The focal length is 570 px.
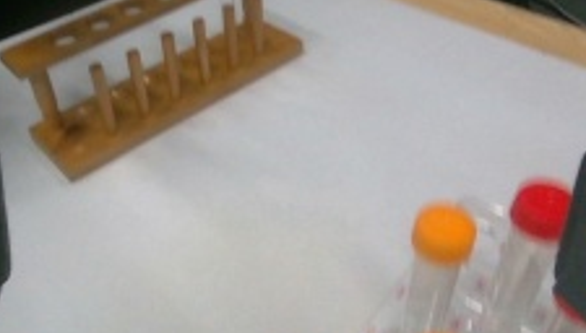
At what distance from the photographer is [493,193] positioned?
0.387 metres

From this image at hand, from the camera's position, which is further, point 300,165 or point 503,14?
point 503,14

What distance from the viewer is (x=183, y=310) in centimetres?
31.9

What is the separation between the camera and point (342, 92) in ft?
1.553

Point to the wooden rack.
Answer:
[154,68]

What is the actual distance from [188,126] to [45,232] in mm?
139

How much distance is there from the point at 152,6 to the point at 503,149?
27.7 centimetres

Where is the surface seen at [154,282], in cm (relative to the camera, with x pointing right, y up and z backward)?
(-8.3, -6.9, -33.3)

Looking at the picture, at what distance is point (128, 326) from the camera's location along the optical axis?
0.311 metres

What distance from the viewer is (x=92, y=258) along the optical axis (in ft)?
1.134

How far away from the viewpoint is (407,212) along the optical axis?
376 mm

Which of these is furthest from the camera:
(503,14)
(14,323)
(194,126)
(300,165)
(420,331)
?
(503,14)

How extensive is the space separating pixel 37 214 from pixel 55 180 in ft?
0.110

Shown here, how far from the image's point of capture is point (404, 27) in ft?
1.806

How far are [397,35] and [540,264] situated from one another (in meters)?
0.358

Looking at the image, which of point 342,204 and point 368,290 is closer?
point 368,290

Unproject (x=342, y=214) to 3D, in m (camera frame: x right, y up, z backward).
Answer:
(0.031, -0.031, -0.375)

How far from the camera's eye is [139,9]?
419mm
